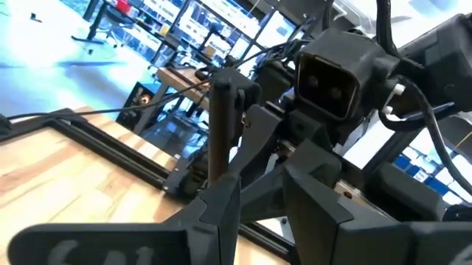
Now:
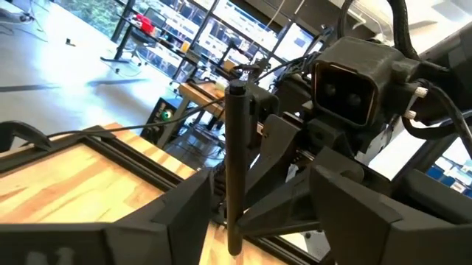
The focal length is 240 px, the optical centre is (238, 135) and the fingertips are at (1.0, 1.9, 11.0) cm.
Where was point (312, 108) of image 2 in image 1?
[294, 99]
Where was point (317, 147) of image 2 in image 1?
[297, 138]
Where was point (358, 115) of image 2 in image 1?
[338, 108]
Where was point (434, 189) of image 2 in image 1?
[398, 180]
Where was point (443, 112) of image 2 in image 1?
[416, 107]
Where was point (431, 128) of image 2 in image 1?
[404, 121]
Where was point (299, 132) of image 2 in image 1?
[281, 123]
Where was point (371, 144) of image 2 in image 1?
[349, 137]
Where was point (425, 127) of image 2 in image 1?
[399, 120]
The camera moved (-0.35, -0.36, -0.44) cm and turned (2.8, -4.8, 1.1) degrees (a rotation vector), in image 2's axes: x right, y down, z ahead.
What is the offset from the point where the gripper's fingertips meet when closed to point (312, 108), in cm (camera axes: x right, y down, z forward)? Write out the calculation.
In image 1: (294, 99)
Lens distortion: small
Corrected for the turn = (294, 99) rotated by (-2.8, 4.8, -1.1) degrees = (315, 109)
Disparity in x = 315 − 312 = 3 px, too small to triangulate
Depth by eye ≈ 18.5 cm
Right of the camera = (x − centre x) × depth / focal length = (312 − 238) × 18.5 / 240 = 5.7 cm
Down from the camera = (y − centre y) × depth / focal length = (108 − 135) × 18.5 / 240 = -2.1 cm
Offset = (right, down, depth) − fingertips = (5.7, -2.1, 18.5) − (1.0, 1.9, 11.0) = (4.7, -4.0, 7.5) cm
Would the fingertips close on that exact spot? no
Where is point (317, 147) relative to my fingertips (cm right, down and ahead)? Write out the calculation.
In image 1: (297, 138)
Lens distortion: small
Corrected for the turn = (297, 138) rotated by (-2.8, 4.8, -1.1) degrees = (319, 149)
Disparity in x = 319 − 317 = 2 px, too small to triangulate
Depth by eye ≈ 18.1 cm
Right of the camera = (x − centre x) × depth / focal length = (317 − 238) × 18.1 / 240 = 6.0 cm
Down from the camera = (y − centre y) × depth / focal length = (147 − 135) × 18.1 / 240 = 0.9 cm
Offset = (right, down, depth) − fingertips = (6.0, 0.9, 18.1) − (1.0, 1.9, 11.0) = (5.0, -1.0, 7.1) cm
Would the fingertips close on that exact spot? no
